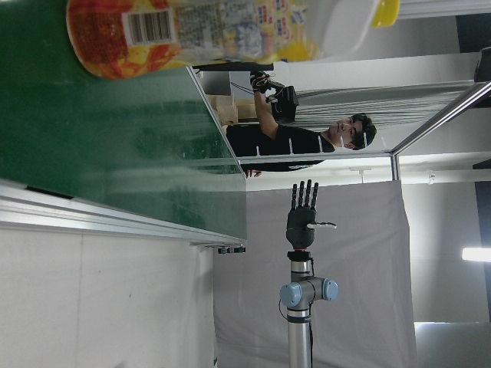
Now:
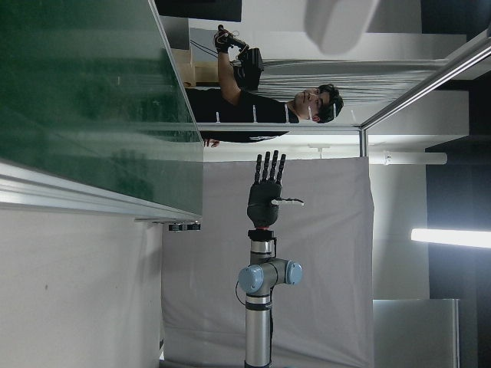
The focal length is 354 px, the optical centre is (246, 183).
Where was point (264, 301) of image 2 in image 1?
[303, 315]
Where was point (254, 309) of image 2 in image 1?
[294, 322]
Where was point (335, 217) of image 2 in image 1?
[372, 238]
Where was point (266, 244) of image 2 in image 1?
[304, 264]
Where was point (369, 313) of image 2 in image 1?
[410, 331]
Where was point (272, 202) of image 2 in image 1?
[308, 225]
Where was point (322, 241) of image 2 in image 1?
[360, 261]
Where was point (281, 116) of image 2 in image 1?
[316, 146]
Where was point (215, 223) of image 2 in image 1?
[260, 246]
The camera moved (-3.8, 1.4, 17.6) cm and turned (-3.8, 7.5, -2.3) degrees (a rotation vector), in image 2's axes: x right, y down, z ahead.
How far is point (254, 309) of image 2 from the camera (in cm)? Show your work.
Same point in image 1: (294, 322)
Lens distortion: small
Without the rotation = (294, 322) rotated by (3.8, -7.5, 2.3) degrees = (242, 295)
Shift in y = 295 - 309 = -14 px
Pixels from centre = 295 - 183 = 112 px
Depth = (focal length * move down - pixels from centre * move ahead) / shift = (354 * 1.4 - 112 * 17.6) / (-14) = (495.6 - 1971.2) / (-14) = -1475.6 / (-14) = 105.4 cm
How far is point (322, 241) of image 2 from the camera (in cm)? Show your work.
Same point in image 1: (360, 261)
Lens distortion: small
Without the rotation = (360, 261) rotated by (3.8, -7.5, 2.3) degrees = (307, 238)
Shift in x = 307 - 322 = -15 px
Pixels from centre = 307 - 246 = 61 px
Depth = (focal length * move right - pixels from centre * move ahead) / shift = (354 * (-3.8) - 61 * 17.6) / (-15) = (-1345.2 - 1073.6) / (-15) = -2418.8 / (-15) = 161.3 cm
